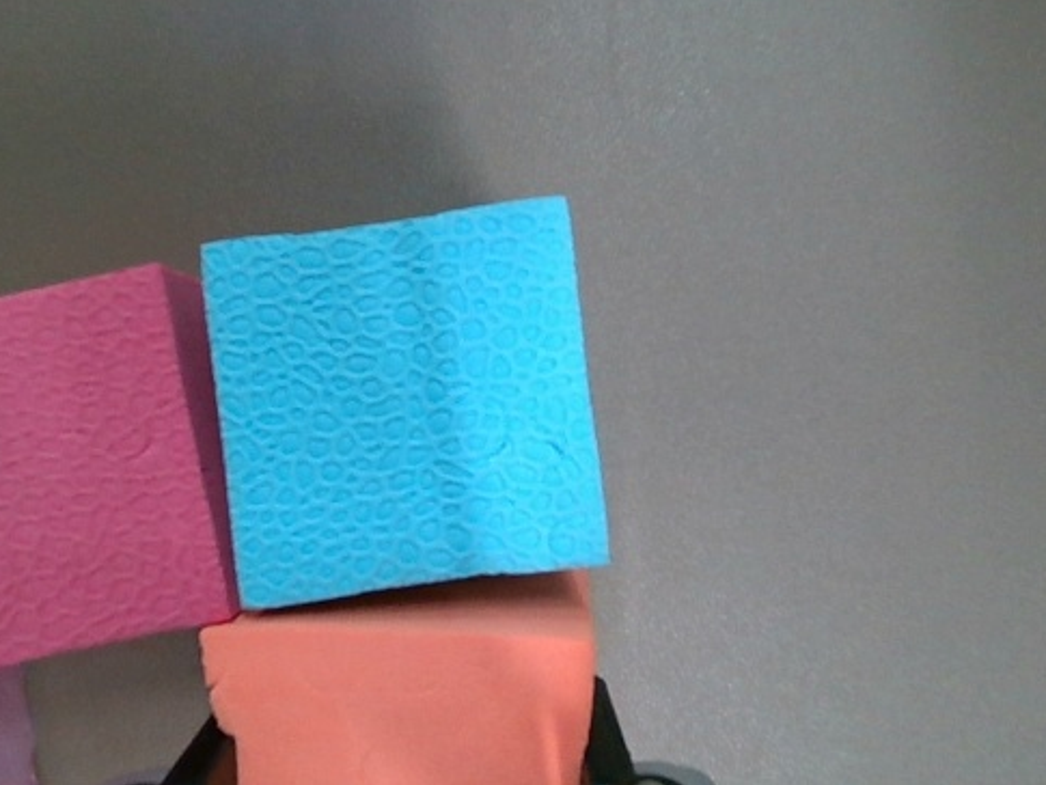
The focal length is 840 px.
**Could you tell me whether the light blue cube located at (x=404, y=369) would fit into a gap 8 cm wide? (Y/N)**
Y

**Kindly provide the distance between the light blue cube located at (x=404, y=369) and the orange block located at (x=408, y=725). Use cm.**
5.4

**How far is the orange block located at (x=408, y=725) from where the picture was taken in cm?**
12.5

